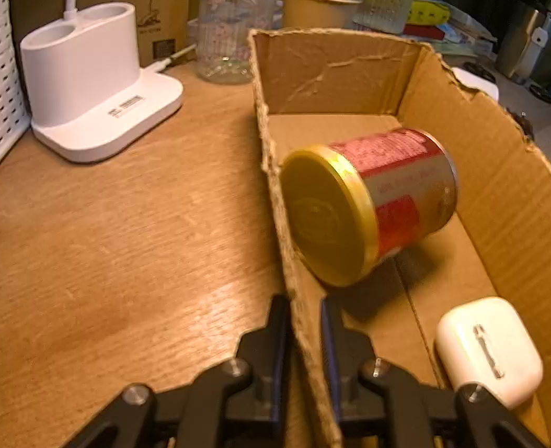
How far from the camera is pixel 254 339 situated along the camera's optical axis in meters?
0.091

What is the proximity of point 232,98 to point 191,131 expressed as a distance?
0.053 metres

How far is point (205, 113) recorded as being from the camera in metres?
0.215

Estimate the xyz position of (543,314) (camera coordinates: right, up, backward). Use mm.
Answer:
(125, -43, -107)

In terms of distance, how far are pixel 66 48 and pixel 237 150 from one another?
0.133 metres

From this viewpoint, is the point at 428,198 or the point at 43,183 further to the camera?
the point at 43,183

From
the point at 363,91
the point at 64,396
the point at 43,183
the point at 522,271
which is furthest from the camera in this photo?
the point at 363,91

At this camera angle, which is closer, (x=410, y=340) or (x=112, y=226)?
(x=410, y=340)

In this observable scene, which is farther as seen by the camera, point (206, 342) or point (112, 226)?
point (112, 226)

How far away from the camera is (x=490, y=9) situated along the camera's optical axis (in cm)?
74.5

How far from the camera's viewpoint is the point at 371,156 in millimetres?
110

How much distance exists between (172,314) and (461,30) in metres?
0.641

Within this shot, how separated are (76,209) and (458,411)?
0.185 metres

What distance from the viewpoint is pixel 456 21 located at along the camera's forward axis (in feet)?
1.457

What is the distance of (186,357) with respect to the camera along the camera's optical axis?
4.50 inches

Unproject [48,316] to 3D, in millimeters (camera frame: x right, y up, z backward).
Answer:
(-102, -40, -113)

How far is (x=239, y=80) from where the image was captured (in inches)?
9.57

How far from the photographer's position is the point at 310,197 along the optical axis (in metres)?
0.116

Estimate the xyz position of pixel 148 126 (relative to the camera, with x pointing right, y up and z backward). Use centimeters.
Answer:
(-8.4, 6.4, -19.3)

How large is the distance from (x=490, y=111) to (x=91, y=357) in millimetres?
225

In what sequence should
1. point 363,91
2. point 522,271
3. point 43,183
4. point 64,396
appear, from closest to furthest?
1. point 64,396
2. point 522,271
3. point 43,183
4. point 363,91

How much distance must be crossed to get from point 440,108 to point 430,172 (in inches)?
3.68

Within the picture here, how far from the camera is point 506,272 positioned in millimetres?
134
